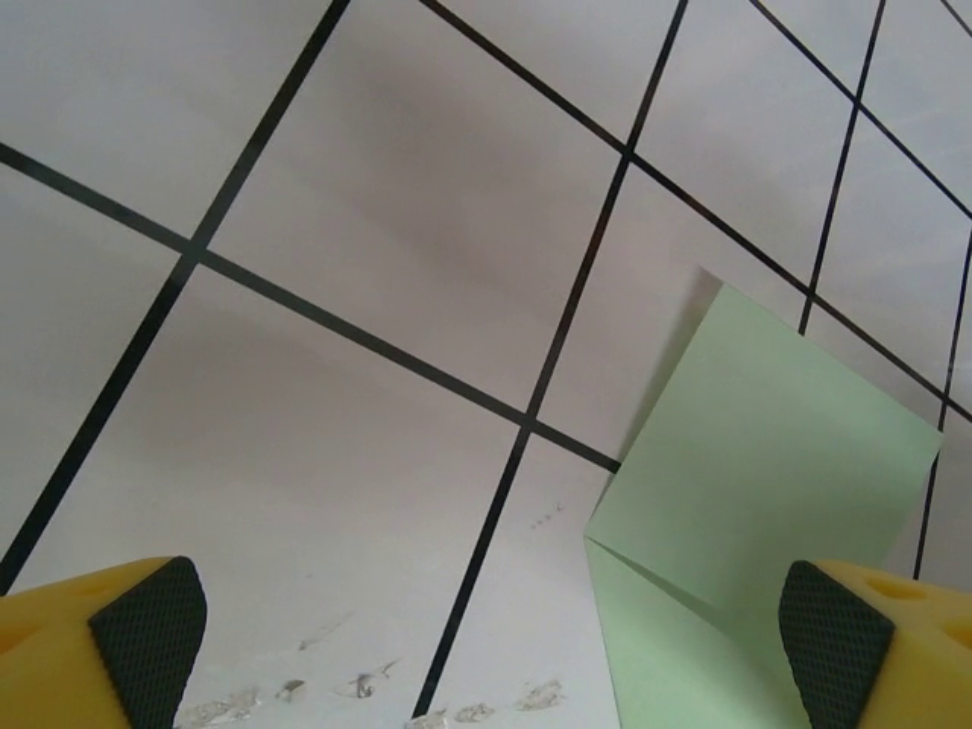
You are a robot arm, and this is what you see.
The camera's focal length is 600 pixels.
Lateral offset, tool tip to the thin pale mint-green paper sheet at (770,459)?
Close to 10.4 centimetres to the right.
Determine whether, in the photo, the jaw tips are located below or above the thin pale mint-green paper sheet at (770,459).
In the photo, the jaw tips are below the thin pale mint-green paper sheet at (770,459).
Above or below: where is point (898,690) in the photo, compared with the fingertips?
In the photo, point (898,690) is below the fingertips.
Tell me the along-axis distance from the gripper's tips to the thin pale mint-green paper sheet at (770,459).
That'd be 11.5 centimetres.
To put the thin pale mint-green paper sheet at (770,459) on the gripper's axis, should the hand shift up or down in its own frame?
Move the gripper down.
